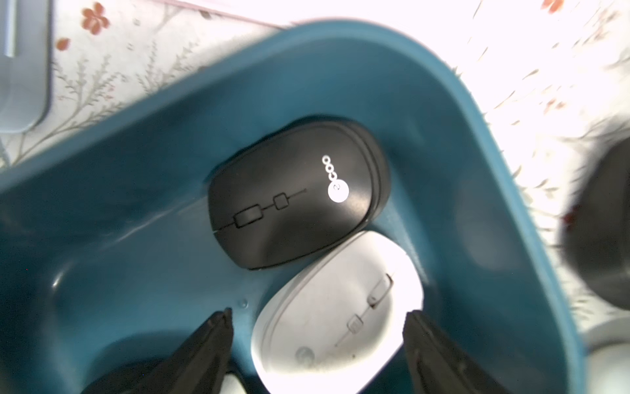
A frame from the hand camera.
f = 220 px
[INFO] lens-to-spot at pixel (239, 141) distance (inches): 4.3
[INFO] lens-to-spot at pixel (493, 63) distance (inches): 5.3
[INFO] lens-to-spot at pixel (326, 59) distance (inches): 3.0
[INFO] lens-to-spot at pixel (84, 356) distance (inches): 5.0
